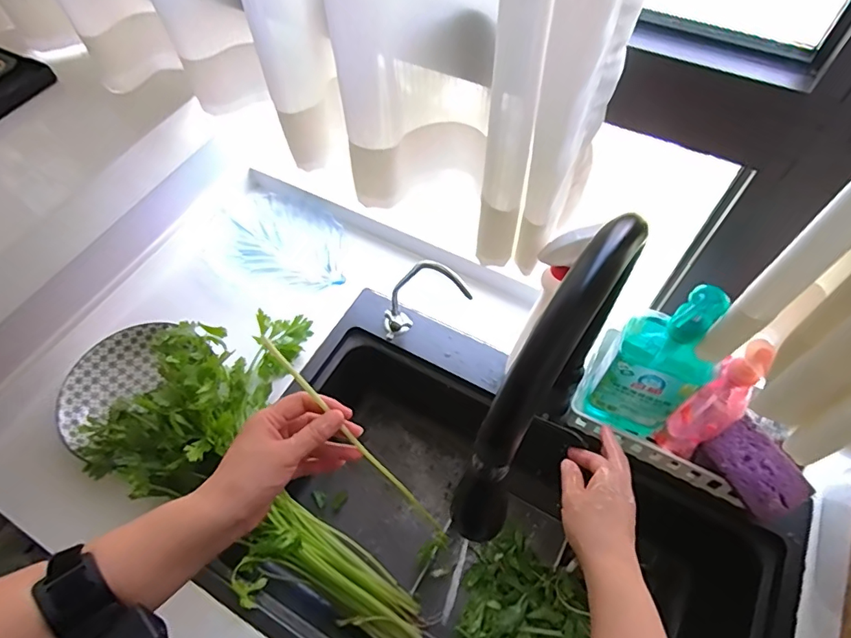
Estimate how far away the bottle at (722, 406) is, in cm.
56.4
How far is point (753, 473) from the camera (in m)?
0.548
